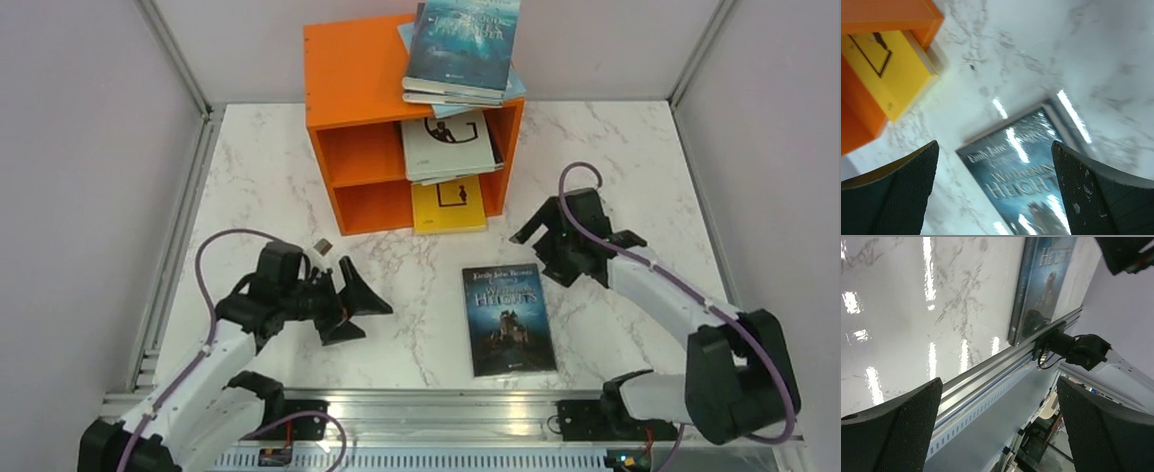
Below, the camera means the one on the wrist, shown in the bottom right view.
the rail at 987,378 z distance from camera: 35.6 cm
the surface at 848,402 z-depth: 16.0 cm
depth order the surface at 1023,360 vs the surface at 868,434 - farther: The surface at 1023,360
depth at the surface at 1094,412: 8.7 cm
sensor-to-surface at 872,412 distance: 8.2 cm
